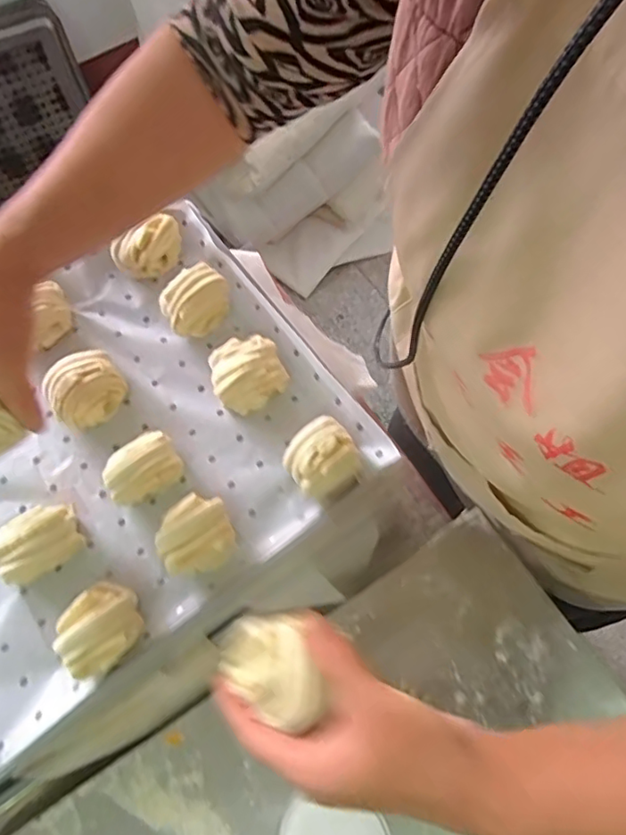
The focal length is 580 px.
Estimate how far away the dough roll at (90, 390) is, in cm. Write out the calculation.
Edges: (54, 415), (116, 366)
True size ≈ 7.6 cm
Size in the image = √((116 − 54)² + (415 − 366)²) = 79 px
Distance = focal length × true size ÷ size in the image = 580 × 7.6 ÷ 79 = 55.8 cm
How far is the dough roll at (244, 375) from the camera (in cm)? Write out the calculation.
Edges: (231, 338), (261, 410)
True size ≈ 7.5 cm
Size in the image = √((261 − 231)² + (410 − 338)²) = 78 px
Distance = focal length × true size ÷ size in the image = 580 × 7.5 ÷ 78 = 55.8 cm
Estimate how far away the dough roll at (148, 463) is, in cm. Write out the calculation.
Edges: (107, 490), (175, 448)
True size ≈ 7.3 cm
Size in the image = √((175 − 107)² + (490 − 448)²) = 80 px
Distance = focal length × true size ÷ size in the image = 580 × 7.3 ÷ 80 = 52.9 cm
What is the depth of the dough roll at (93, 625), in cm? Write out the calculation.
Edges: (133, 591), (64, 667)
True size ≈ 8.4 cm
Size in the image = √((133 − 64)² + (667 − 591)²) = 103 px
Distance = focal length × true size ÷ size in the image = 580 × 8.4 ÷ 103 = 47.3 cm
